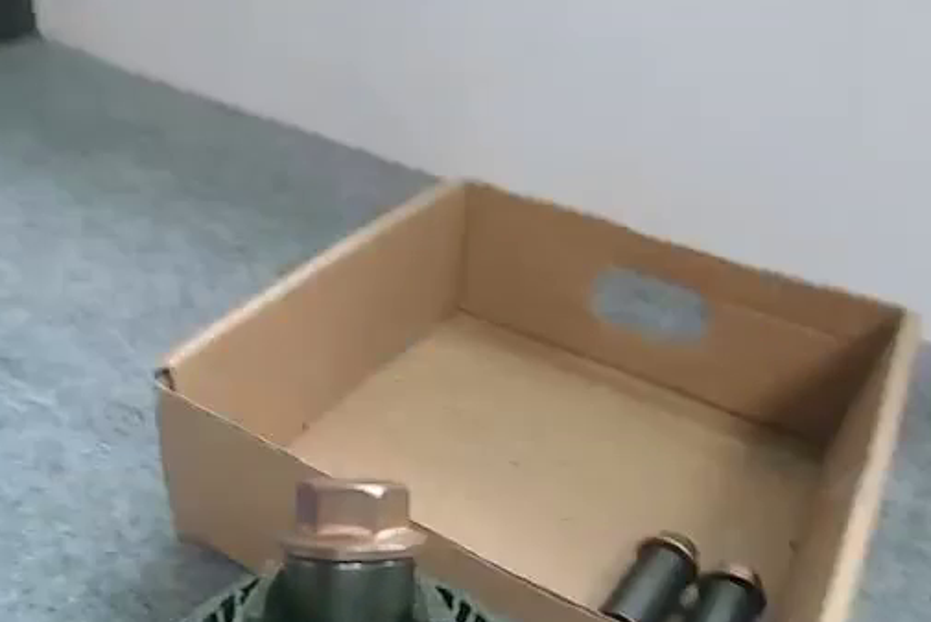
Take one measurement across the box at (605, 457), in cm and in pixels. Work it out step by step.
Physical size ≈ 18.1 cm
Edges: (286, 279), (850, 595)
Size in pixels = √((850 - 286)² + (595 - 279)²) = 646 px
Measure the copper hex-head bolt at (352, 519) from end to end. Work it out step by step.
Physical size ≈ 1.6 cm
Edges: (295, 519), (408, 519)
Size in pixels = 408 - 295 = 113 px
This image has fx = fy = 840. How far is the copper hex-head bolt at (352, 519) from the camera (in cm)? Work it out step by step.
Depth = focal length · physical size / size in pixels = 840 · 1.6 / 113 = 11.9 cm
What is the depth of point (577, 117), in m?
0.445
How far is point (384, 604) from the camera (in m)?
0.113
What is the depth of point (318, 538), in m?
0.114
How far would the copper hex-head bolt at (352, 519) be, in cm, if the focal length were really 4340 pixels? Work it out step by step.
Depth = focal length · physical size / size in pixels = 4340 · 1.6 / 113 = 61.5 cm
